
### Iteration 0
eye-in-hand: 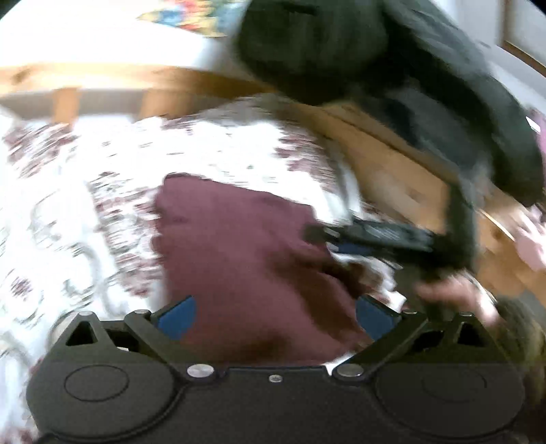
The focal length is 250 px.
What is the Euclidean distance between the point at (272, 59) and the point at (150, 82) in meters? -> 0.249 m
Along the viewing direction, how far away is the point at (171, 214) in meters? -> 0.301 m
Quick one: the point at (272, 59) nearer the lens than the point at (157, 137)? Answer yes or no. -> yes

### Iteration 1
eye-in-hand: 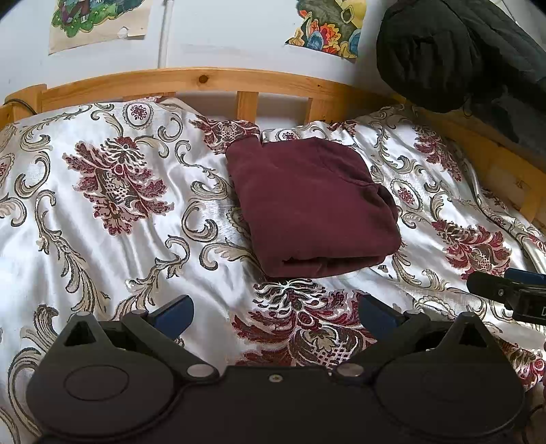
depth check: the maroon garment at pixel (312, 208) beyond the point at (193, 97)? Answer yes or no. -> no
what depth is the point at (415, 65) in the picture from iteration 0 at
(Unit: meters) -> 0.309 m
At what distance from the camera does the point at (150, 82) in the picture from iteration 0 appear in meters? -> 0.382 m
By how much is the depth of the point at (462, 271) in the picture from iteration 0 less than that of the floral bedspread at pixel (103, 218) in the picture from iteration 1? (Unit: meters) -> 0.037 m
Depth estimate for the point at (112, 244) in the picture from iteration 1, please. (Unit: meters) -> 0.234 m
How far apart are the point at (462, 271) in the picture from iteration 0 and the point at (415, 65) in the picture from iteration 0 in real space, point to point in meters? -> 0.338 m
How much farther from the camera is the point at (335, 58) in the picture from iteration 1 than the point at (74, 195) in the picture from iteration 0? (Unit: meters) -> 0.348 m
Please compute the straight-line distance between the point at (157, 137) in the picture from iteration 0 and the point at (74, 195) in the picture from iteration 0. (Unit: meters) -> 0.202 m
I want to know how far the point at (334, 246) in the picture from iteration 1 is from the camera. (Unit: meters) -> 0.271 m
